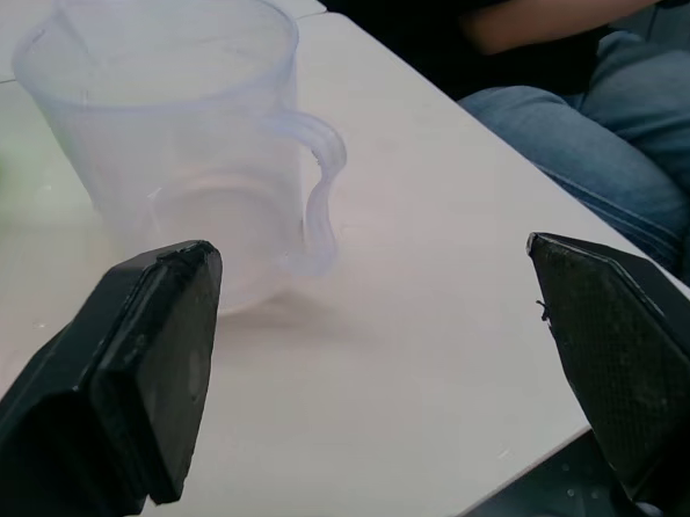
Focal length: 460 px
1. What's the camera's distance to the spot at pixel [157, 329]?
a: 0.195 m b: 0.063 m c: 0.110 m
b
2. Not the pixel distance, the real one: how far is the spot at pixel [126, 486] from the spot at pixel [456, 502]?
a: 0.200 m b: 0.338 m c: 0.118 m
c
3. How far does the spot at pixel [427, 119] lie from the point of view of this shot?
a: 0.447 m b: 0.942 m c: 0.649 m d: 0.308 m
d
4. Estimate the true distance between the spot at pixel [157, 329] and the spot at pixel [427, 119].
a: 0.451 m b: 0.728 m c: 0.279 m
c
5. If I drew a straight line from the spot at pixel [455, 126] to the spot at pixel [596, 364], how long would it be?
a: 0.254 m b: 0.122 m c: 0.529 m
a
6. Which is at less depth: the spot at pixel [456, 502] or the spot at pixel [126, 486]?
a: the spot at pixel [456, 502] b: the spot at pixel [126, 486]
b
